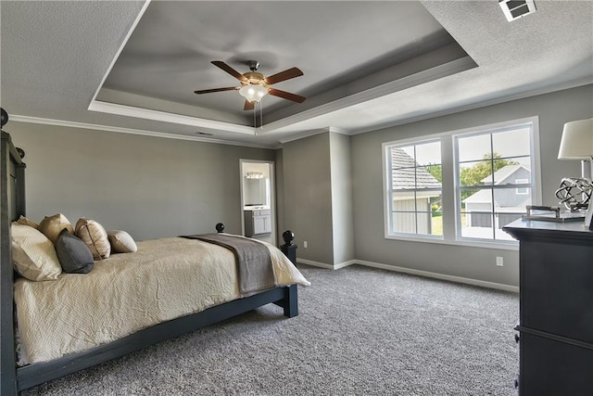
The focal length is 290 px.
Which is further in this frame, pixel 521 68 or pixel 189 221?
pixel 189 221

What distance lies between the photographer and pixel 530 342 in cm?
130

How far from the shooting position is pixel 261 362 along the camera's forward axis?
7.14 feet

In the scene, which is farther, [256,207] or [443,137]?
[256,207]

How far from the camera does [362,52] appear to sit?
2.99 metres

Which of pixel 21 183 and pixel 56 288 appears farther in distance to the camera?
pixel 21 183

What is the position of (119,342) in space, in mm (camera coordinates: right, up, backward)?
(-1271, -1035, -2049)

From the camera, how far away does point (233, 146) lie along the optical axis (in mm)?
5730

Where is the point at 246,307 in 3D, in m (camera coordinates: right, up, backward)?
(-0.48, -1.05, -2.74)

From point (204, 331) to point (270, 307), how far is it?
0.81m

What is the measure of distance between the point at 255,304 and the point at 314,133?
3183 mm

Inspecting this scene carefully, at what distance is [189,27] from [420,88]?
237cm

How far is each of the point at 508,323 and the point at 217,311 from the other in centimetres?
271

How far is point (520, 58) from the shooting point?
2484mm

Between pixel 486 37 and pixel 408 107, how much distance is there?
1602mm

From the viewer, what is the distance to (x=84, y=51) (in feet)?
7.19

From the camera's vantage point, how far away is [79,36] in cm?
200

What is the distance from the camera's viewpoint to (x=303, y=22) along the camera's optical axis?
244 centimetres

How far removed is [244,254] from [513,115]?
3.58m

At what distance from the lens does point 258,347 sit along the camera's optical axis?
2389mm

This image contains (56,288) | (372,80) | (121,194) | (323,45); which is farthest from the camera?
(121,194)

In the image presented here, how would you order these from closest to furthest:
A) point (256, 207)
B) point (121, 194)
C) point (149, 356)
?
1. point (149, 356)
2. point (121, 194)
3. point (256, 207)

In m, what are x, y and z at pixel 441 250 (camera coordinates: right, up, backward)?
(2.10, -0.77, -4.14)
